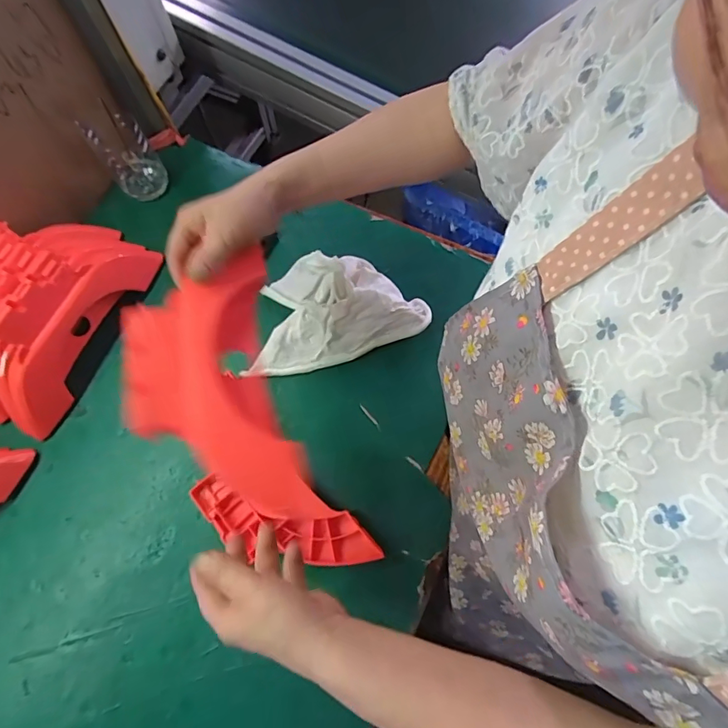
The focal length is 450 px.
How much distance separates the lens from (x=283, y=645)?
0.273m

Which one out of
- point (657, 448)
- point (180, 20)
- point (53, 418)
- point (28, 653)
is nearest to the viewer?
point (657, 448)

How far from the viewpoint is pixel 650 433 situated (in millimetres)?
178

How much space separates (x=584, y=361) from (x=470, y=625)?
1.284 feet

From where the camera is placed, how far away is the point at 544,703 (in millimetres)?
248

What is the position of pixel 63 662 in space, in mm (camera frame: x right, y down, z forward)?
(-290, 288, 431)

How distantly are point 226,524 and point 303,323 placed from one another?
0.233 m

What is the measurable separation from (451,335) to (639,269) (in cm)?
13.7

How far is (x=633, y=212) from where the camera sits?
0.655 feet

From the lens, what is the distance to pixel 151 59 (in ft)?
1.936

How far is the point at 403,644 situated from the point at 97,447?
1.292 ft

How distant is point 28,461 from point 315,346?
1.114ft

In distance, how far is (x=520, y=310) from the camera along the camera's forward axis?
0.840 ft

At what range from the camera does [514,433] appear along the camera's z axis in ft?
0.837

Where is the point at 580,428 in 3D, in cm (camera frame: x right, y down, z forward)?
(10.3, 3.1, 21.3)

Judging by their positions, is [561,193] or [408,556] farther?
[408,556]

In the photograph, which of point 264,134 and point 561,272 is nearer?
point 561,272

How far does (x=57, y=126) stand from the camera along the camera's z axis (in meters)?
0.496

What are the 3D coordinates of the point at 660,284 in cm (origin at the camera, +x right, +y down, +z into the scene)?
(12.4, -3.3, 18.6)

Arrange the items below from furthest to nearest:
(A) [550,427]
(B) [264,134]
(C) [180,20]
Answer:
(B) [264,134] → (C) [180,20] → (A) [550,427]

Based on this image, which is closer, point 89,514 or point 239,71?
point 89,514

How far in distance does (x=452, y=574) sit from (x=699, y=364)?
346mm

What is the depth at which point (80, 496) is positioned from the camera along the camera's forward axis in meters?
0.481
